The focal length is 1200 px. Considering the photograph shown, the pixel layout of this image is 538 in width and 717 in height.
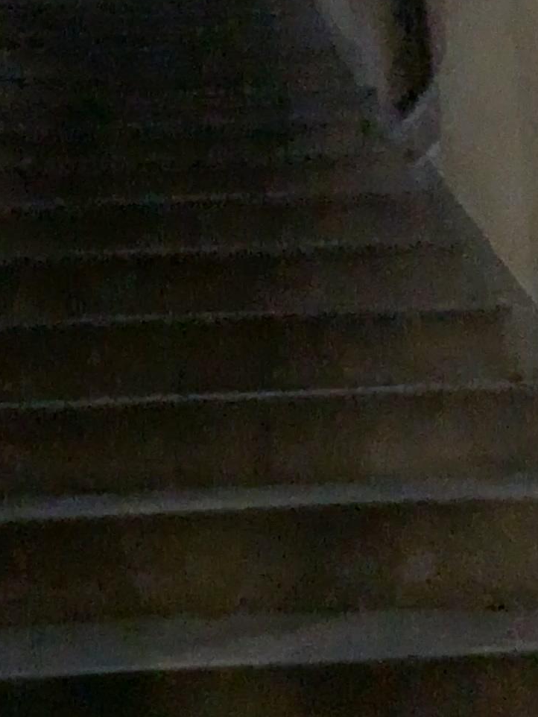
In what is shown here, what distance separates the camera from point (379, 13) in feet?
13.8

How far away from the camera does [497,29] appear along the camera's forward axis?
2.59 m

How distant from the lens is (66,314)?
2.74 meters

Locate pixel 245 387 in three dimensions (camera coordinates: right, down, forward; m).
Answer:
(-0.05, 0.06, 2.50)

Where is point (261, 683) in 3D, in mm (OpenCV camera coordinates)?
(-10, 432, 1659)

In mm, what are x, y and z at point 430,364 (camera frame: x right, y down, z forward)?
(340, 12, 2569)

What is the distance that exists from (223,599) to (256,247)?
1.38m

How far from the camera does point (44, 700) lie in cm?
164

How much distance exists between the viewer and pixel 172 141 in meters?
3.88

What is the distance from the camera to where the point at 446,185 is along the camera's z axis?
3.13 meters

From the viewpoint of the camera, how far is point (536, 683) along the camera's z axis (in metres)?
1.67

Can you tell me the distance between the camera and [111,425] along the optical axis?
7.72 ft

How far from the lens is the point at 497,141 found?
8.76 ft
